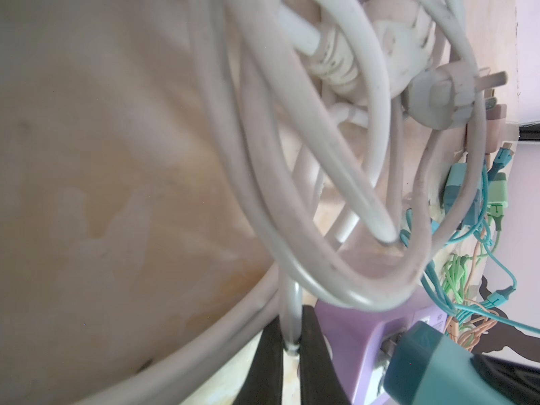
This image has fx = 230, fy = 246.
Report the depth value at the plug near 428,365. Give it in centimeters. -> 9.0 cm
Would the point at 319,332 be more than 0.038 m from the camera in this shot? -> Yes
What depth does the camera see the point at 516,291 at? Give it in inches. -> 21.7 in
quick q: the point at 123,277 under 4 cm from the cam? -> No
